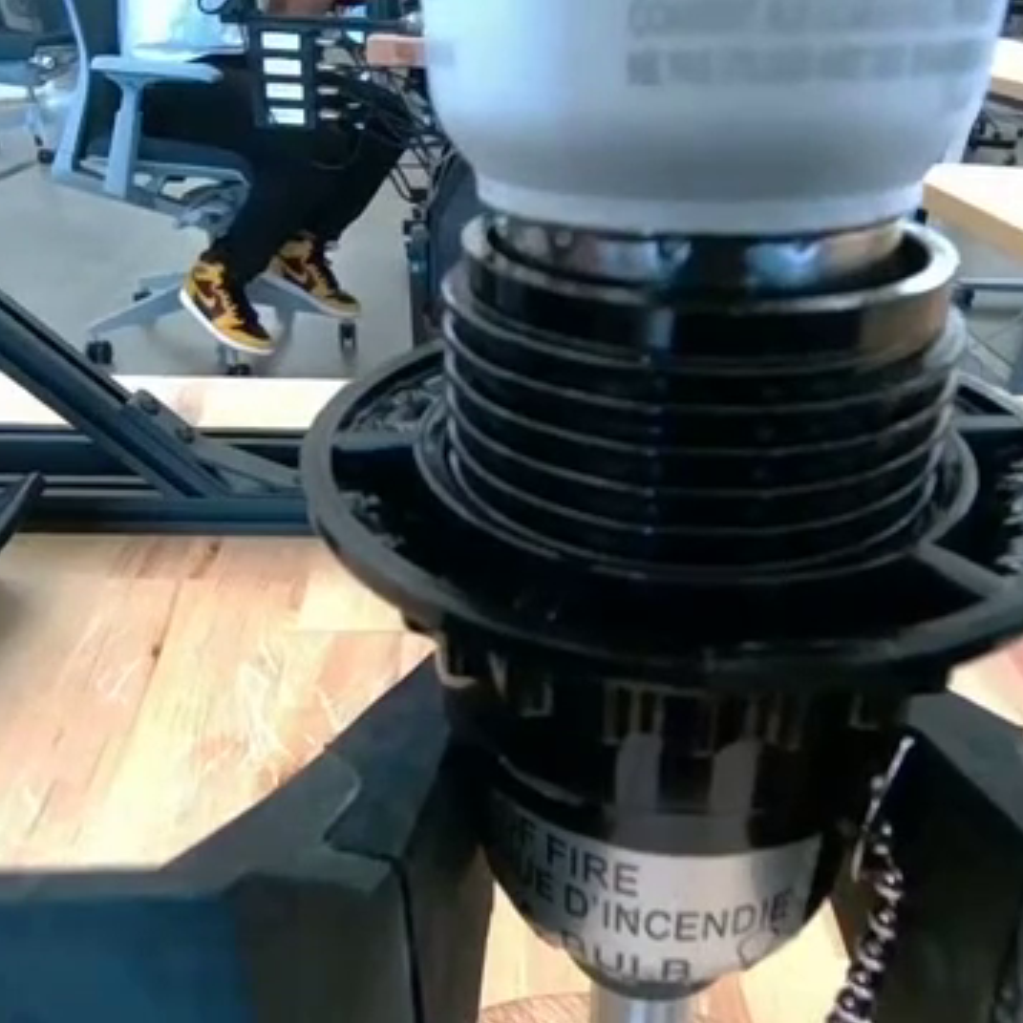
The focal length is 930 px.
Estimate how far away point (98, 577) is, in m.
0.36
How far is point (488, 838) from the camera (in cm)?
8.4
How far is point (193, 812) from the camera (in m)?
0.28
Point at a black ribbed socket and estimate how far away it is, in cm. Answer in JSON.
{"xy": [686, 399], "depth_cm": 6.0}
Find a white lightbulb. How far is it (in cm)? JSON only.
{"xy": [700, 81], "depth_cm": 5.4}
